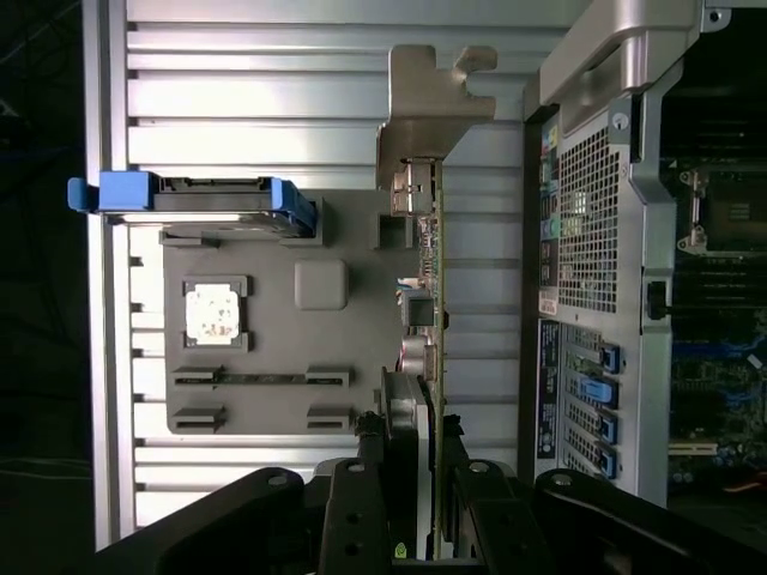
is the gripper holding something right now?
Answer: yes, it's gripping a circuit board with a metal bracket on it.
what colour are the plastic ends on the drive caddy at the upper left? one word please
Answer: blue
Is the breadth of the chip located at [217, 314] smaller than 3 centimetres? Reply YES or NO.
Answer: NO
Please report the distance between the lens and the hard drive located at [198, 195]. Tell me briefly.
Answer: Maybe 25.2 centimetres.
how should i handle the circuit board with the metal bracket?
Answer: hold it by its edges or the bracket and avoid touching the exposed components.
